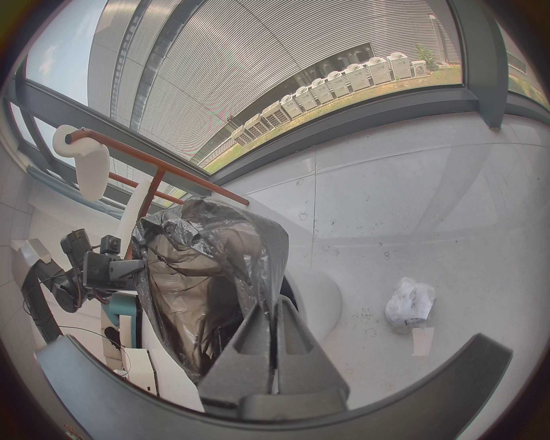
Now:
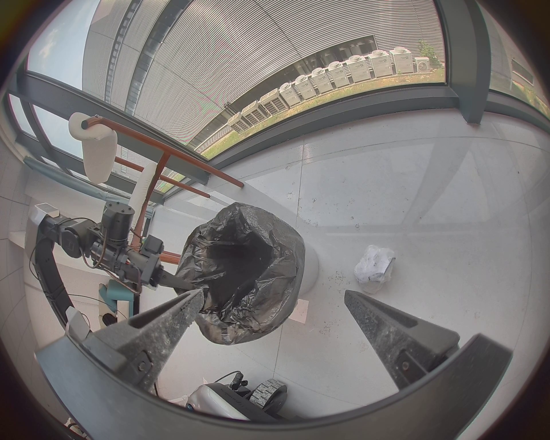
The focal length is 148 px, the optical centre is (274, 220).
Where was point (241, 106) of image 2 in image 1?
[244, 119]
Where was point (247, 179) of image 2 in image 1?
[255, 195]
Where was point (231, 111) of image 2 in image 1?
[234, 125]
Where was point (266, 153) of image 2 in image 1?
[273, 166]
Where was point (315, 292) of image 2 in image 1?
[336, 332]
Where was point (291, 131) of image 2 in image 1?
[300, 142]
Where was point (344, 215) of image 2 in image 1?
[370, 240]
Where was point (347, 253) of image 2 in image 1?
[376, 286]
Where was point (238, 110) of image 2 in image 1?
[241, 123]
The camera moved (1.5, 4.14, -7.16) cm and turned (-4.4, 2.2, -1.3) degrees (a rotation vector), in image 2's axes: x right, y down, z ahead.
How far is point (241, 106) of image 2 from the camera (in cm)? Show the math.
Same point in image 1: (244, 119)
Lens distortion: too large to triangulate
Depth by eye ≈ 55.1 cm
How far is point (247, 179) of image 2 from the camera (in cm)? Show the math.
Same point in image 1: (255, 195)
Lens distortion: small
Corrected for the turn = (255, 195) rotated by (4.4, -2.2, 1.3) degrees = (250, 182)
Disparity in x = 250 - 247 = 3 px, too small to triangulate
Depth by eye ≈ 70.7 cm
